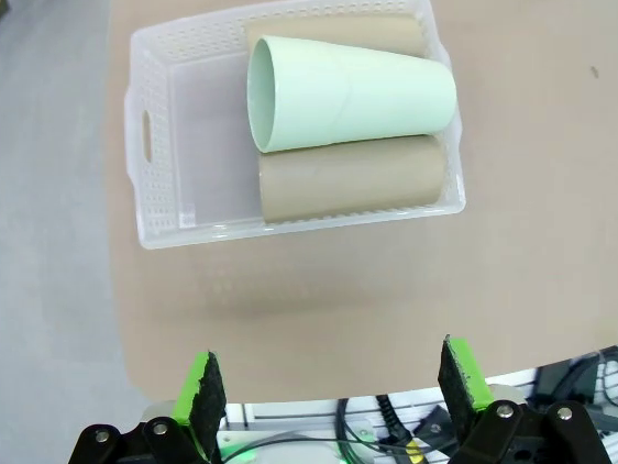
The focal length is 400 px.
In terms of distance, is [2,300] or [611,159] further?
[2,300]

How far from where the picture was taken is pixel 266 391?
0.41m

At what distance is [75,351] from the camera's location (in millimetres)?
1246

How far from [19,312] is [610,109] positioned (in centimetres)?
180.5

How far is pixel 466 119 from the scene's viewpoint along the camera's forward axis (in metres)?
0.39

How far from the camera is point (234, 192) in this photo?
1.330ft

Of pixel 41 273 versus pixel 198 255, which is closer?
pixel 198 255

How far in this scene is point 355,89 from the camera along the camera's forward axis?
28.4 centimetres

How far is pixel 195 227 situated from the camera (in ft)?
1.33

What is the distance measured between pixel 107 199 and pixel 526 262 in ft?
1.56

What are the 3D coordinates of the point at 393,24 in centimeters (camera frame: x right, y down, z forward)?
(7.7, -19.1, 32.7)

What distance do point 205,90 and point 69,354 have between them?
1.30 meters

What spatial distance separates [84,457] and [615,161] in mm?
559

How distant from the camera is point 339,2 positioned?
0.34m

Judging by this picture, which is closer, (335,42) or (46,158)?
(335,42)

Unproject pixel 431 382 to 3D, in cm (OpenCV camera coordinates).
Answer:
(13.6, 16.7, 40.7)

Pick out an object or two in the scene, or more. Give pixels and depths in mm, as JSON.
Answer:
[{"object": "mint green cup", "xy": [345, 90], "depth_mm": 282}, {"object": "basket", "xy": [158, 130], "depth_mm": 398}]

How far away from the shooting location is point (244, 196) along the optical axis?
0.41 metres
